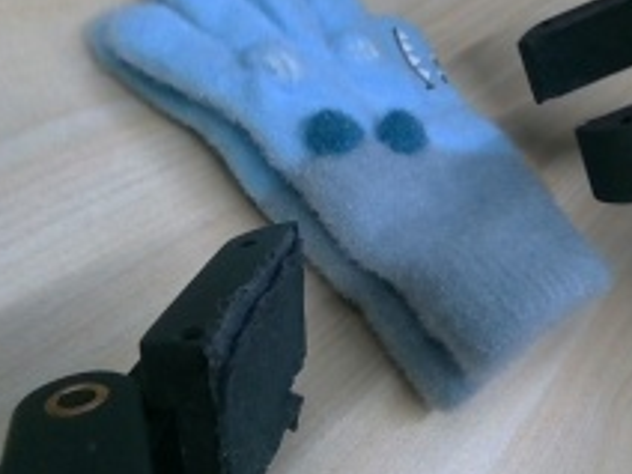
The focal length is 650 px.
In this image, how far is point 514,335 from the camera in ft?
0.469

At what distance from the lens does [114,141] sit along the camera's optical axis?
15.2 cm

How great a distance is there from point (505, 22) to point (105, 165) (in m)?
0.170

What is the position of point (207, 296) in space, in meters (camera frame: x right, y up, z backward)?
(-0.012, -0.007, -0.080)

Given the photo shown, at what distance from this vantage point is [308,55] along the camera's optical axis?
0.162 m

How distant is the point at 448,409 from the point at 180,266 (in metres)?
0.067

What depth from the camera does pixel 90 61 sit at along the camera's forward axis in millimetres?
159

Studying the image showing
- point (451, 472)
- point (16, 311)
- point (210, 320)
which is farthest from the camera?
point (451, 472)

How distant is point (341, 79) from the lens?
16.2 centimetres

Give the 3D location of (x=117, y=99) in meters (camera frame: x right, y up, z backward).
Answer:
(-0.044, 0.031, -0.157)

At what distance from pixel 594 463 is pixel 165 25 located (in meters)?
0.158

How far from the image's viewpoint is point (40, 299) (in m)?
0.131

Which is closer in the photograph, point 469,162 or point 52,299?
point 52,299

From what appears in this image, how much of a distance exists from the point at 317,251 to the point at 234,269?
65 millimetres

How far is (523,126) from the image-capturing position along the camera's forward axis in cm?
22.3

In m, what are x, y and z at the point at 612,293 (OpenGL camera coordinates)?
(0.100, -0.019, -0.204)

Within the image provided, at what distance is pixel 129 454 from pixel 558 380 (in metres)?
0.145

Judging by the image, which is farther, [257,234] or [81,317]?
[81,317]

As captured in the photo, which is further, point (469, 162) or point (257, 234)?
point (469, 162)

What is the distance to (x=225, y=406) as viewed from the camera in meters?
0.074

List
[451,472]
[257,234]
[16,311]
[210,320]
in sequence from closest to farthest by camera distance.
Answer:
[210,320] < [257,234] < [16,311] < [451,472]

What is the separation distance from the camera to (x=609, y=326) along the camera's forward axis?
197mm
